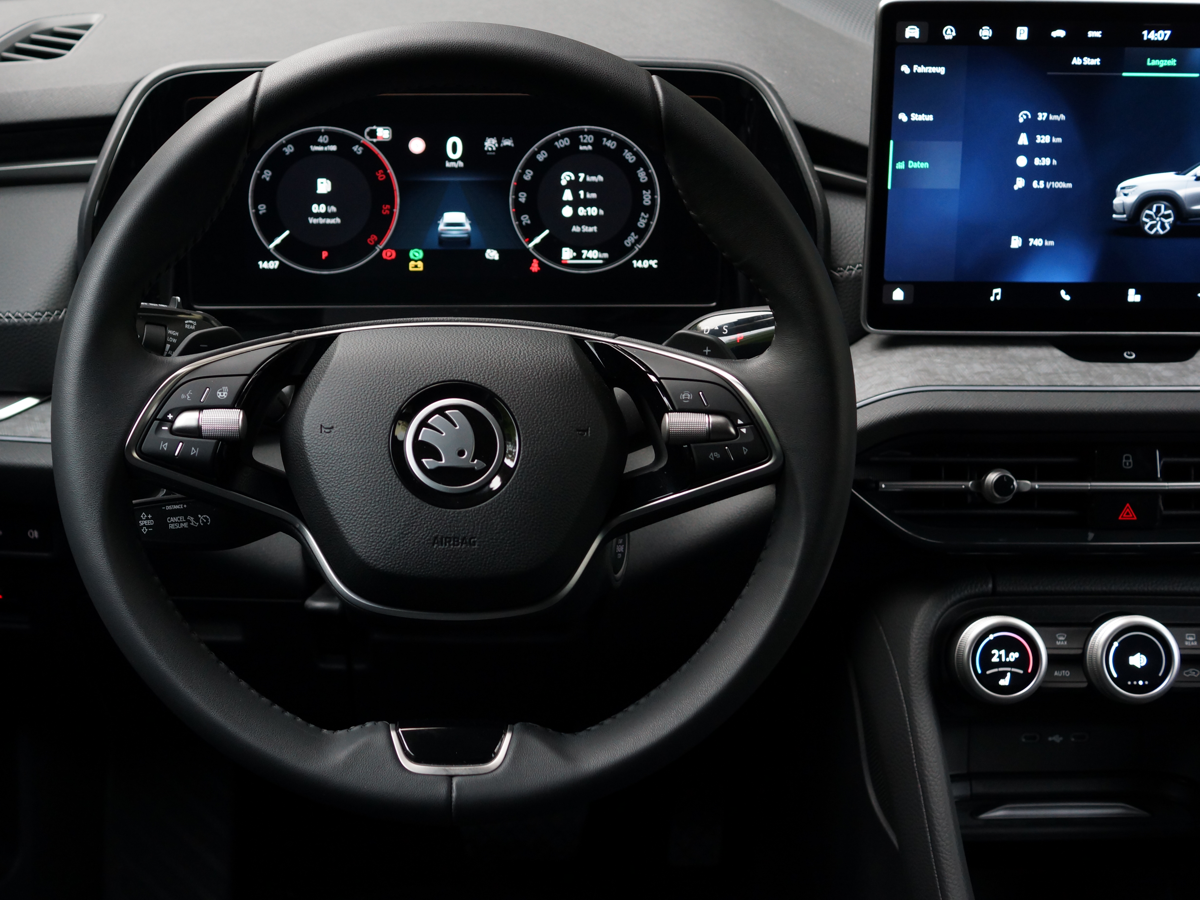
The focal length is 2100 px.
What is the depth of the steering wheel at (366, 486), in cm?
99.0
